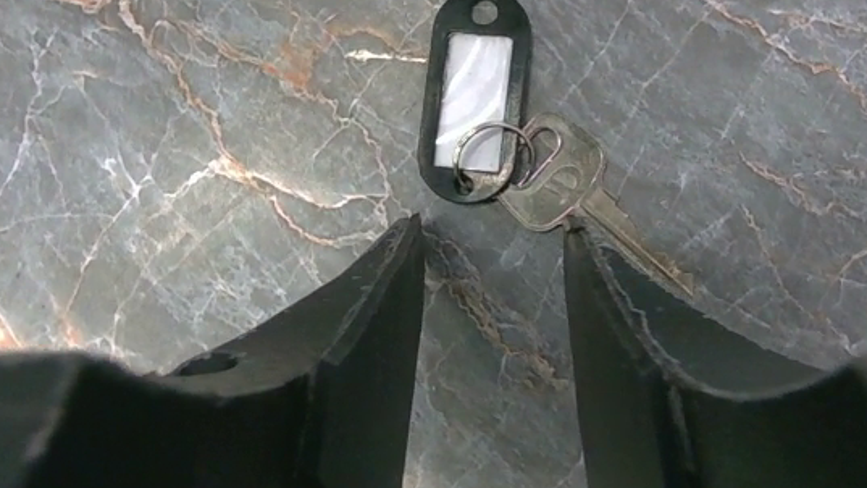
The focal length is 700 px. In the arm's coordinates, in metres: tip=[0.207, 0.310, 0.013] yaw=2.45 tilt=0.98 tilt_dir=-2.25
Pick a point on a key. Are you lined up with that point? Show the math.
Key: at (567, 191)
Going straight down, the gripper lands at: (493, 230)
Gap right in the picture: about 0.016 m
Gap up in the picture: about 0.008 m
Picture right, in the arm's axes = (cos(yaw), sin(yaw)) = (cos(2.45), sin(2.45)) = (-0.770, 0.638)
Picture up, in the arm's axes = (-sin(yaw), cos(yaw)) = (-0.638, -0.770)
Move = gap right * picture right + gap up * picture up = 0.016 * (-0.770, 0.638) + 0.008 * (-0.638, -0.770) = (-0.017, 0.004) m
New position = tip + move = (0.207, 0.310) + (-0.017, 0.004) = (0.190, 0.314) m
Distance to move = sqrt((-0.017)^2 + 0.004^2) = 0.017 m
Lined up (within 0.02 m)? 0.017 < 0.02, so yes
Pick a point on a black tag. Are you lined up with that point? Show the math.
Black tag: at (472, 86)
Going straight down, the gripper lands at: (493, 230)
Gap right in the picture: about -0.004 m
Gap up in the picture: about 0.032 m
Picture right, in the arm's axes = (cos(yaw), sin(yaw)) = (cos(2.45), sin(2.45)) = (-0.770, 0.638)
Picture up, in the arm's axes = (-sin(yaw), cos(yaw)) = (-0.638, -0.770)
Move = gap right * picture right + gap up * picture up = -0.004 * (-0.770, 0.638) + 0.032 * (-0.638, -0.770) = (-0.017, -0.027) m
New position = tip + move = (0.207, 0.310) + (-0.017, -0.027) = (0.190, 0.283) m
Distance to move = sqrt((-0.017)^2 + (-0.027)^2) = 0.032 m
Lined up (within 0.02 m)? 0.032 >= 0.02, so no
